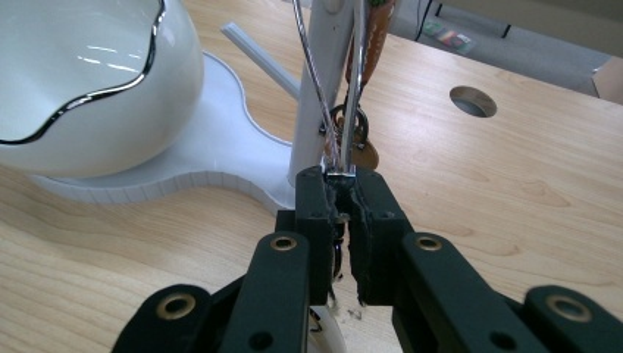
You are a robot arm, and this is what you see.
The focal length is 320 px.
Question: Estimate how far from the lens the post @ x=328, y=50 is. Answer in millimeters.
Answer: 122mm.

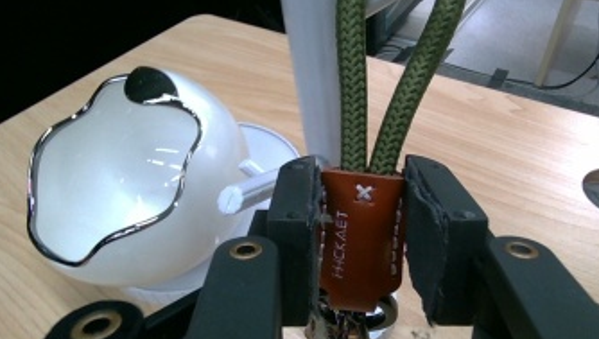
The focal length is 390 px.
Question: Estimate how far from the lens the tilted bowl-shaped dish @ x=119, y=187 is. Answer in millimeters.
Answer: 297mm.

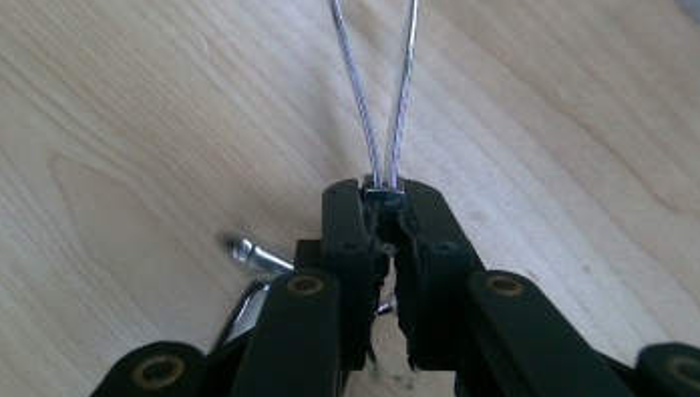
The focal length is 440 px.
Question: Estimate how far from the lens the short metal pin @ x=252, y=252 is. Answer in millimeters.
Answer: 132mm.

